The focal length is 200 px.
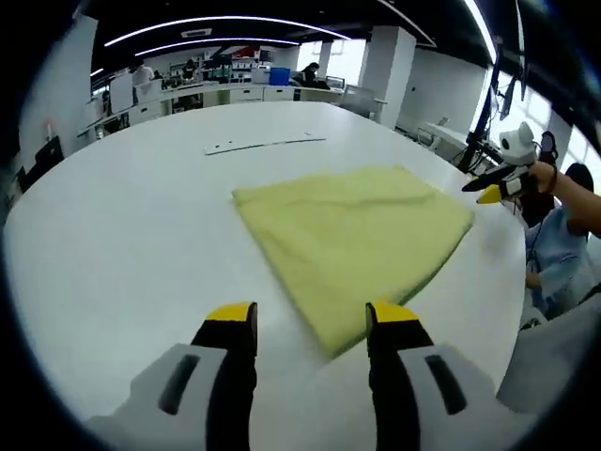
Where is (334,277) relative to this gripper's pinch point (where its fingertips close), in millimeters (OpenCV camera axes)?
(26, 0, 51)

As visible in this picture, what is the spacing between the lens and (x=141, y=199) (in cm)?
21.8

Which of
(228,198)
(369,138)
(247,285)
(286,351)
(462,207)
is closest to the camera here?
(286,351)

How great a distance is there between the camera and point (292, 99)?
213.6cm

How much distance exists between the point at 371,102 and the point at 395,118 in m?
2.261

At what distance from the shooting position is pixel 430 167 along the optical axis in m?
0.472

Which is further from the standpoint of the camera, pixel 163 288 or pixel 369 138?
pixel 369 138

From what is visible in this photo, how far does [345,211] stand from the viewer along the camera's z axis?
0.816ft

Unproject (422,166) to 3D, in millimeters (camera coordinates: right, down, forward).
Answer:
(304, -149, 460)

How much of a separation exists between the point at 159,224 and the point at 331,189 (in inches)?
9.44

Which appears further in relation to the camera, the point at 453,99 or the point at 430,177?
the point at 453,99

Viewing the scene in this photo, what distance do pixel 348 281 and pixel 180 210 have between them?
215 mm

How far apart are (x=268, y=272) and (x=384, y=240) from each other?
13.7 centimetres

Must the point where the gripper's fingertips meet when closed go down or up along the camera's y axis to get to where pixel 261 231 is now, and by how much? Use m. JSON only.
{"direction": "up", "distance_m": 0.040}

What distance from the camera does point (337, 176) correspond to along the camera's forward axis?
1.056 ft

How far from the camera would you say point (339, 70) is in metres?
4.522

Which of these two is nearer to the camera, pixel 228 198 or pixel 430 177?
pixel 228 198

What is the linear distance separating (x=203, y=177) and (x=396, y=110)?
4.979 metres

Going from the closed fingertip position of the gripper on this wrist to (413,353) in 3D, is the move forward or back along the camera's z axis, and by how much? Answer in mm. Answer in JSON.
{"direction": "back", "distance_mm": 66}

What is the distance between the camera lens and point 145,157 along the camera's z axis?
1.039 ft

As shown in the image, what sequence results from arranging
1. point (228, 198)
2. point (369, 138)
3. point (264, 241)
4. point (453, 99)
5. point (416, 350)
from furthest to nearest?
point (453, 99) → point (369, 138) → point (228, 198) → point (264, 241) → point (416, 350)

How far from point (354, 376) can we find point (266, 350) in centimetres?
6.9

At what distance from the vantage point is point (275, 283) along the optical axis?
0.545ft

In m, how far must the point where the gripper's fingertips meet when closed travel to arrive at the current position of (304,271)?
0.050

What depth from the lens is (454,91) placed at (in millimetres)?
2883

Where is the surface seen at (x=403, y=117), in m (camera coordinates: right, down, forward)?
(2.459, -2.723, 4.269)

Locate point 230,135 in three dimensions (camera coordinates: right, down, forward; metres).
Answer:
(-0.191, -0.209, 0.423)
